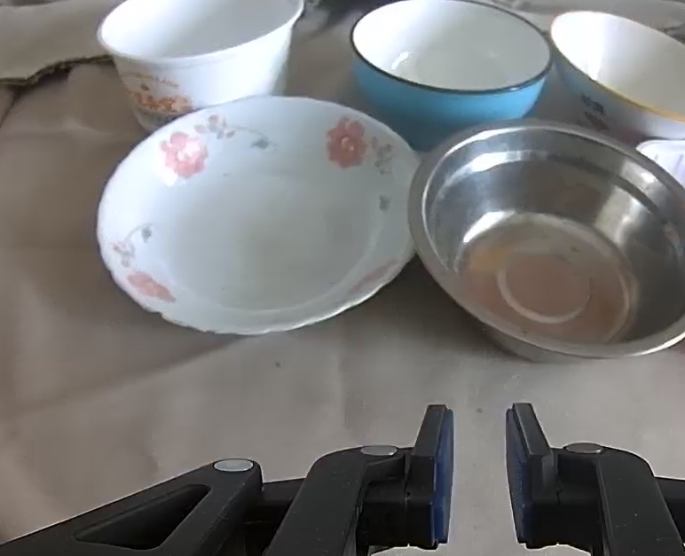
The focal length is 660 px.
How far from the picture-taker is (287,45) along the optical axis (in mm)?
424

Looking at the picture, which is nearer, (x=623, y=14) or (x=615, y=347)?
(x=615, y=347)

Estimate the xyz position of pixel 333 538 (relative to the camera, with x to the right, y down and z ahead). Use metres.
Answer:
(-0.002, 0.032, 0.077)

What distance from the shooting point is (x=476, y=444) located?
305 millimetres

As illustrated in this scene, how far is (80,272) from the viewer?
14.77 inches

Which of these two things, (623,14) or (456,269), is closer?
(456,269)

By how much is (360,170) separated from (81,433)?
0.22 meters

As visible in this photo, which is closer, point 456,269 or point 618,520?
point 618,520

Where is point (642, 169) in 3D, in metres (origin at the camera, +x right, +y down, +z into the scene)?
(0.175, -0.064, 0.359)

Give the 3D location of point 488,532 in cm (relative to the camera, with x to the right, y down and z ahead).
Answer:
(6.2, 11.4, 27.6)

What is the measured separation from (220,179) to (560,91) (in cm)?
23.8

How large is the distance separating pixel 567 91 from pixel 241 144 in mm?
221

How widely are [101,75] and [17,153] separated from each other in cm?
10.2

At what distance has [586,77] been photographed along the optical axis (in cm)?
39.5

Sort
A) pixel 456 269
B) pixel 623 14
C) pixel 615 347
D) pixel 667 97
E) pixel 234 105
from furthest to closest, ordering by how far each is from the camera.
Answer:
pixel 623 14
pixel 667 97
pixel 234 105
pixel 456 269
pixel 615 347

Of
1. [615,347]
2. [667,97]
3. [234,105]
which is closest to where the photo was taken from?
[615,347]

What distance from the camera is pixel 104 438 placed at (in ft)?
1.00

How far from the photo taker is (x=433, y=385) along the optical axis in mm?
327

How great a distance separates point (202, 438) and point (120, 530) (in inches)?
9.16

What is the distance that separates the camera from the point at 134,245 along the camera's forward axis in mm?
356

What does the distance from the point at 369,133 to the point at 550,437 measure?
210 mm

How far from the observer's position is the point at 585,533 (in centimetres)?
9.4

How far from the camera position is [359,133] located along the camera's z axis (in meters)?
0.41
